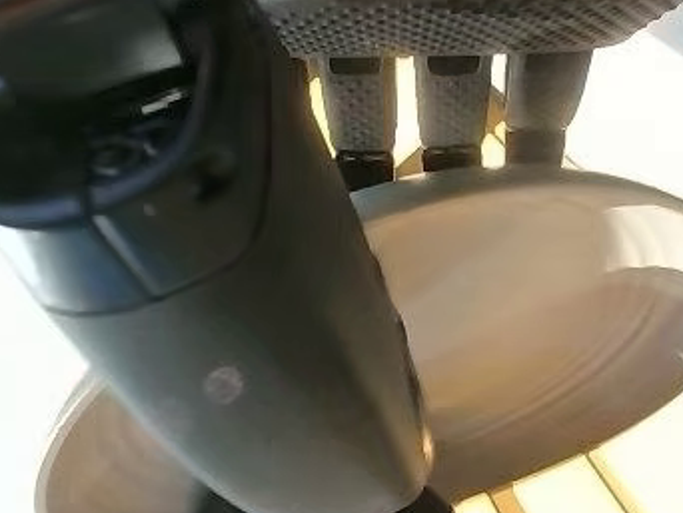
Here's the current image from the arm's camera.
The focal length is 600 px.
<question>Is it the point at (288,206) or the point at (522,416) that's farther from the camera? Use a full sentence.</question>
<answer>Of the two, the point at (288,206) and the point at (522,416), the farther is the point at (522,416).</answer>
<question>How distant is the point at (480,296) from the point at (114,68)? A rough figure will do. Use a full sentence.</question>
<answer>The 3D distance between the point at (114,68) and the point at (480,296) comes to 13 cm.</answer>
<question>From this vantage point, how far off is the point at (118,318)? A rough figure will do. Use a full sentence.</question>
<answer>The point at (118,318) appears at a camera distance of 6 cm.</answer>
